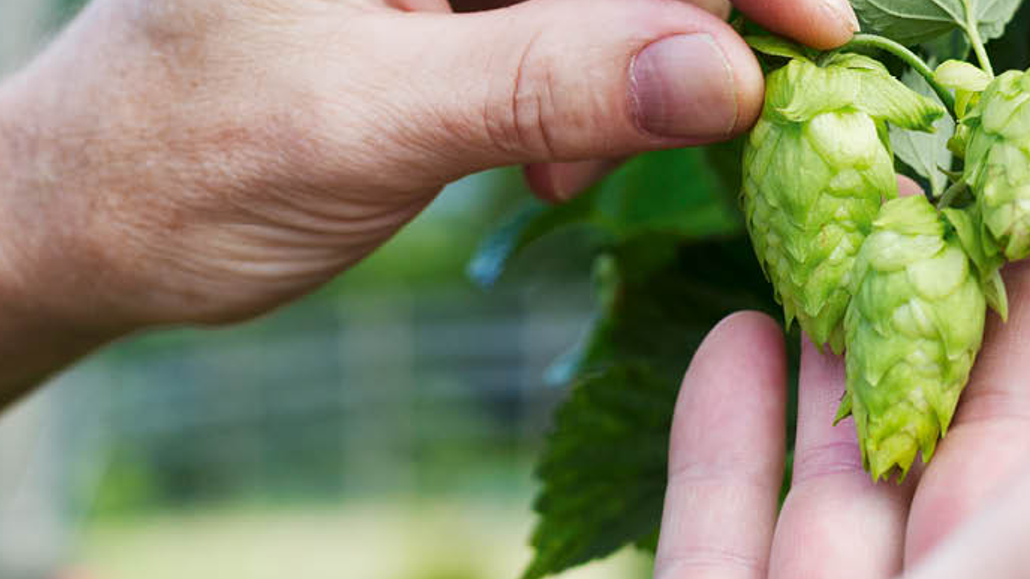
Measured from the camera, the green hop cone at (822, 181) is 46.5 centimeters away.
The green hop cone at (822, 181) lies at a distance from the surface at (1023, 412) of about 5.6 centimeters.
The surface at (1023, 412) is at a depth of 46.6 centimeters.
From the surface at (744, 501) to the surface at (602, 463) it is 5.6 centimeters.
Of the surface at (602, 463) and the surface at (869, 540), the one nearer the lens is the surface at (869, 540).
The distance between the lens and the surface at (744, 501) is 50.4 centimeters.
